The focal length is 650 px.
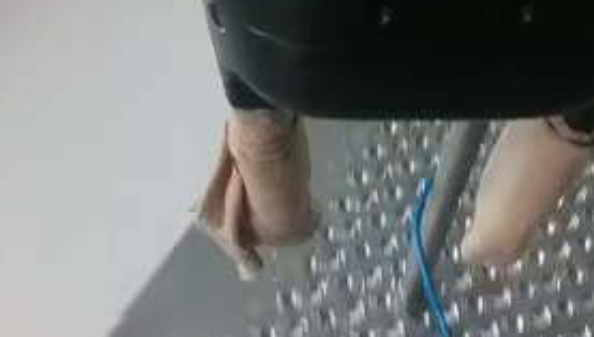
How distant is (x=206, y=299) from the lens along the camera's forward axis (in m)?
0.31

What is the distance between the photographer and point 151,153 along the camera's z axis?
356 mm

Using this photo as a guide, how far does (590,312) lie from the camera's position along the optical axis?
1.003 feet

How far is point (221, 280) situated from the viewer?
1.023 ft

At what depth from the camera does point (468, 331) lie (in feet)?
0.98

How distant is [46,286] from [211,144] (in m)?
0.11

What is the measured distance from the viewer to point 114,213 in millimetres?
333

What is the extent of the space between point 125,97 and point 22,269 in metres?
0.11

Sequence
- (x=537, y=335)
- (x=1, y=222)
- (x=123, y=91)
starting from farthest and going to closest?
(x=123, y=91) → (x=1, y=222) → (x=537, y=335)

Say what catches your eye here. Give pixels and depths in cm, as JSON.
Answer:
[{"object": "thin post", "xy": [451, 189], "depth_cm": 23.4}]

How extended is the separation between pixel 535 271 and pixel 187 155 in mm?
191

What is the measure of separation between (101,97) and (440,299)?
216 mm

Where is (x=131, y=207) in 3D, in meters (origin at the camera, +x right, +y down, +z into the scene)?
(-0.082, 0.019, 0.336)

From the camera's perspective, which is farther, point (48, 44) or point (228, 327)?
point (48, 44)

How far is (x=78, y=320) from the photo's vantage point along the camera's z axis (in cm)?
29.9

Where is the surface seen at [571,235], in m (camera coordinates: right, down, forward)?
(0.145, 0.035, 0.332)

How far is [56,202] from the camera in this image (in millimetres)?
336

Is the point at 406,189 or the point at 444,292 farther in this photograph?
the point at 406,189
